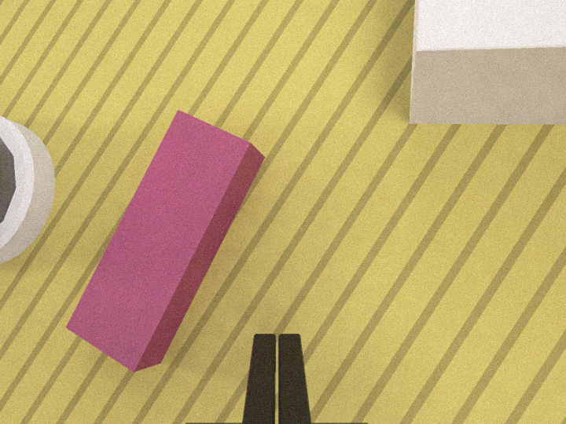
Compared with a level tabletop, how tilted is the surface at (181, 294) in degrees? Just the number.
90
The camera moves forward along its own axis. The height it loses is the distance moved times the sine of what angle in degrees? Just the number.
74
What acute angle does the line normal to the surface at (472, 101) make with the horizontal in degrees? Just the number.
0
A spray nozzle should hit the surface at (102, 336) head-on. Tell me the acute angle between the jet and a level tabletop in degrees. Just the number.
90
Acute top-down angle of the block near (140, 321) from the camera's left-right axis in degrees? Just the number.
63
